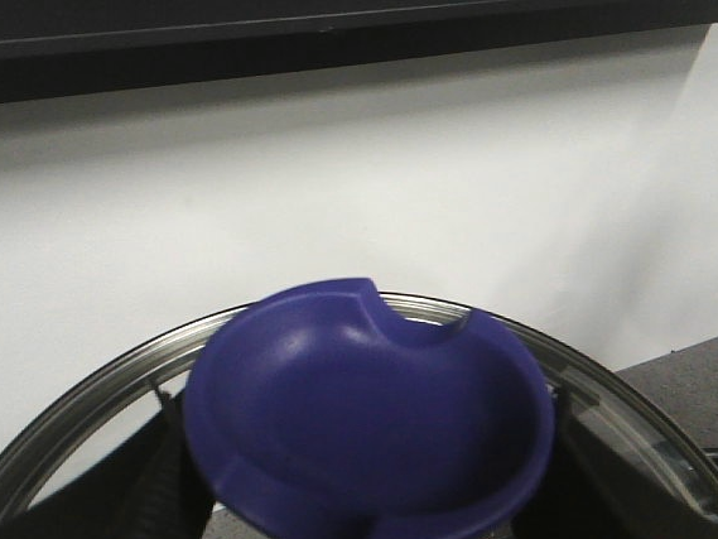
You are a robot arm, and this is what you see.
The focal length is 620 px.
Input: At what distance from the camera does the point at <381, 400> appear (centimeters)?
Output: 10.9 centimeters
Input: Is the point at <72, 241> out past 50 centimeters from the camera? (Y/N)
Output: N
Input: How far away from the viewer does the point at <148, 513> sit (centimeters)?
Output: 9.4 centimeters
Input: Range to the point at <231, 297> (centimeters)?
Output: 38.0 centimeters
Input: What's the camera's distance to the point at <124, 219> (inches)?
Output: 13.1 inches
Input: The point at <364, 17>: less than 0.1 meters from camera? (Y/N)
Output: N
